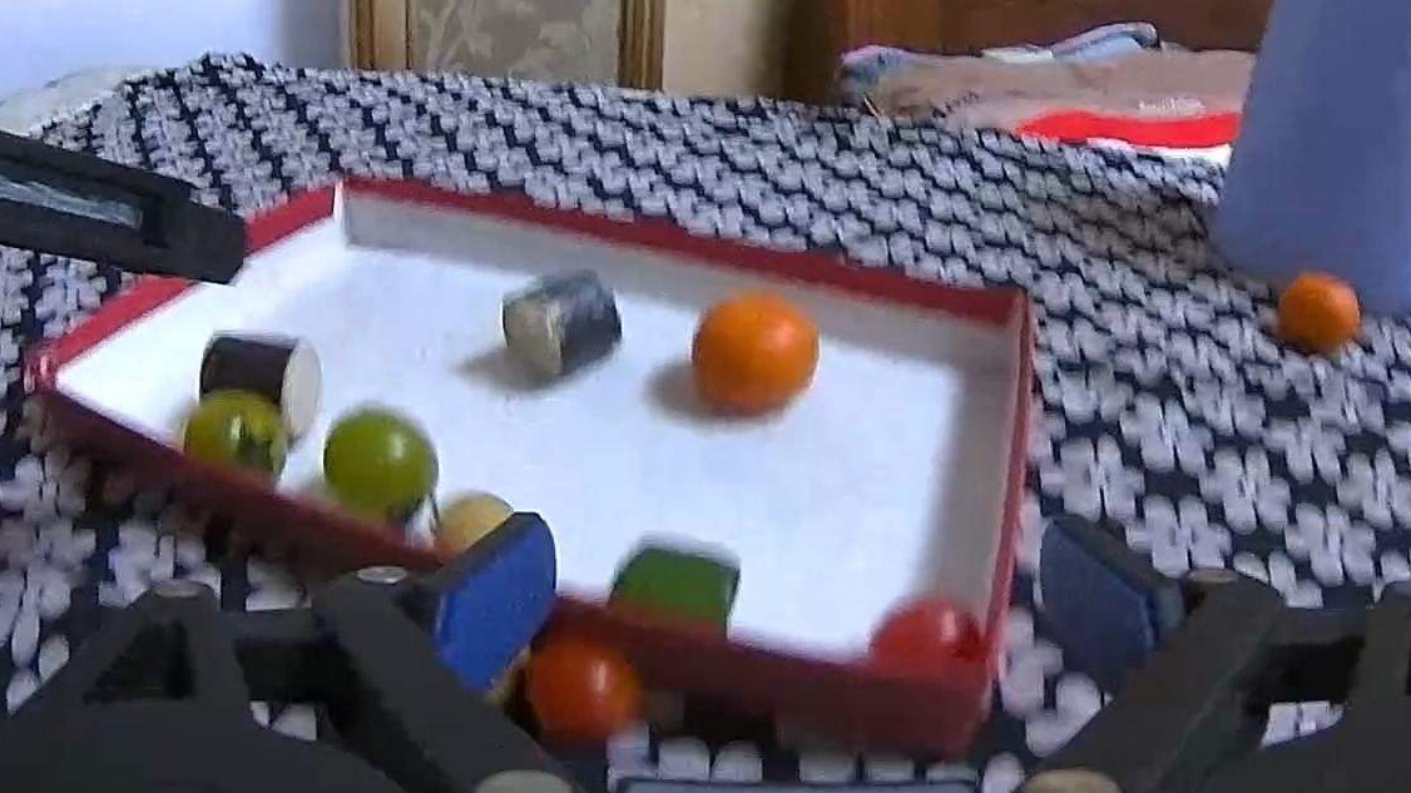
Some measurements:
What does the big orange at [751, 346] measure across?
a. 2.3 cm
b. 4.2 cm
b. 4.2 cm
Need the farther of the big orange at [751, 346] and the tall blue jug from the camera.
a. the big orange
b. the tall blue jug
b. the tall blue jug
